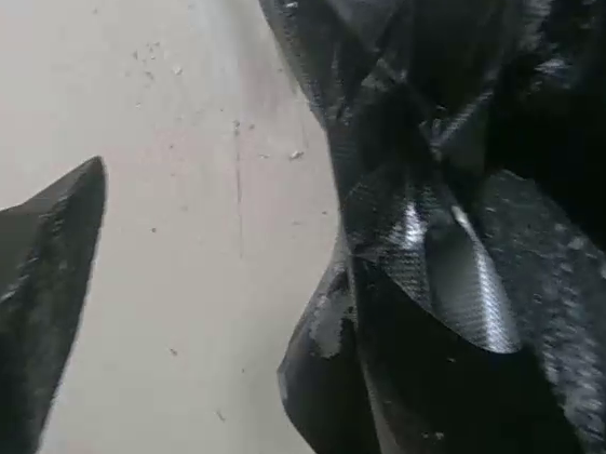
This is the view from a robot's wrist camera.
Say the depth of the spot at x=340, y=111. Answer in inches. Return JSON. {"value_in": 4.5}
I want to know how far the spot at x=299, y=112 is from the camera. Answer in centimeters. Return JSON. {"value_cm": 17.4}
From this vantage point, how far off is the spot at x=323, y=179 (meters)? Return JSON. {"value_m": 0.182}
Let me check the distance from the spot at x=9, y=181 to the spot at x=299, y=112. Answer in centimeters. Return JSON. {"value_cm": 27.2}
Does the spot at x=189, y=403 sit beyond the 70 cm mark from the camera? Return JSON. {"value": false}
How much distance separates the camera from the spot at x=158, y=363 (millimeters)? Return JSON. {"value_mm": 326}
